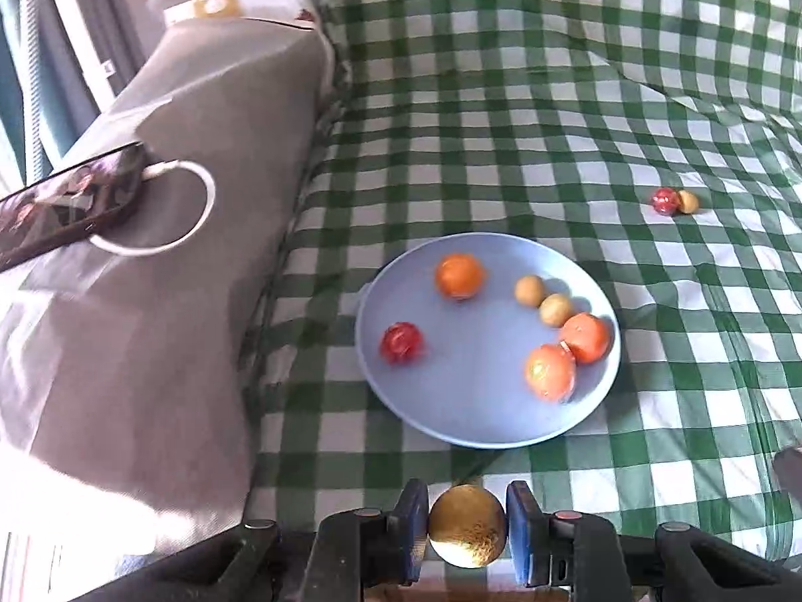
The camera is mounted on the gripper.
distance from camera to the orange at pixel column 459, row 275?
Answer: 37.9 centimeters.
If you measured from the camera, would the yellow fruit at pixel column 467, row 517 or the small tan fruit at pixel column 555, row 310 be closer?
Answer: The yellow fruit.
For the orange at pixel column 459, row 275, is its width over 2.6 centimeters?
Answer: Yep.
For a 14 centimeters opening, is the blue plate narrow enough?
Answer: Nope.
